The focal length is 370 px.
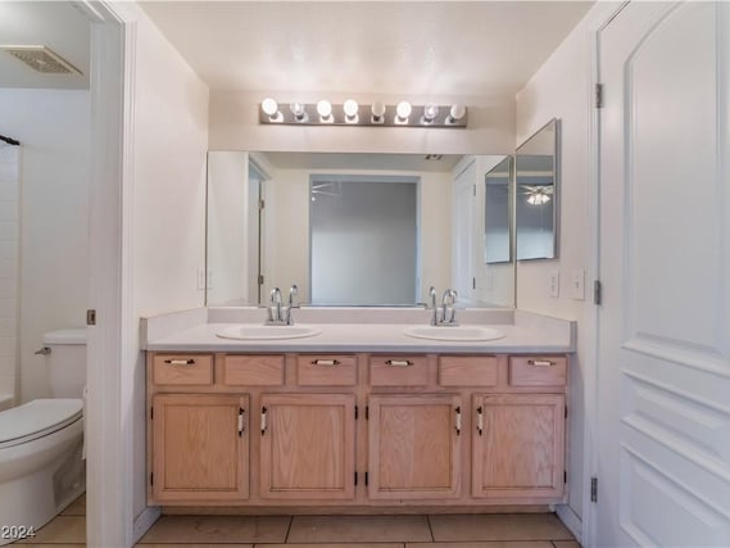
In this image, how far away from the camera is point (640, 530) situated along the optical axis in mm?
1193

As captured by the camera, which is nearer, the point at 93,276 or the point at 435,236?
the point at 93,276

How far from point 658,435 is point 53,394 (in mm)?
2780

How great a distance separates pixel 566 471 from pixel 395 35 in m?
2.03

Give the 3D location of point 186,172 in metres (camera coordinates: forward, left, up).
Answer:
(1.90, 0.91, 0.52)

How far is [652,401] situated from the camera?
114 cm

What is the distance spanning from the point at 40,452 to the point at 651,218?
2.44 m

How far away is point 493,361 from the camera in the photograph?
1559 mm

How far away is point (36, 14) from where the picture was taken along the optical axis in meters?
1.54

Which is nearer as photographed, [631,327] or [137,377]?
[631,327]

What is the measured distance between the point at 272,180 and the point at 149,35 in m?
0.84

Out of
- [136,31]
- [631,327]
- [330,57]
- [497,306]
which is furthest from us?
[497,306]

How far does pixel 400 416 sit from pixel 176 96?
5.95ft

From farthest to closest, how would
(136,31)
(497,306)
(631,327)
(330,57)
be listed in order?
1. (497,306)
2. (330,57)
3. (136,31)
4. (631,327)

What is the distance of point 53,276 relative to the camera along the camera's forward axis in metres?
2.23

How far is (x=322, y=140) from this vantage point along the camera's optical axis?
2.14 m

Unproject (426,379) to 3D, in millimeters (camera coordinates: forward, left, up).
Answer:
(1556, -263, -447)

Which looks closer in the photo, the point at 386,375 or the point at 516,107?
the point at 386,375

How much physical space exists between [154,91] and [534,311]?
81.2 inches

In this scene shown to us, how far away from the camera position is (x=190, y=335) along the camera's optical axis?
173cm

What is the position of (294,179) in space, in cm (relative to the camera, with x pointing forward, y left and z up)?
(217, 41, 56)

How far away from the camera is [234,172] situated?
85.2 inches

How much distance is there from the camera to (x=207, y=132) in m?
2.11
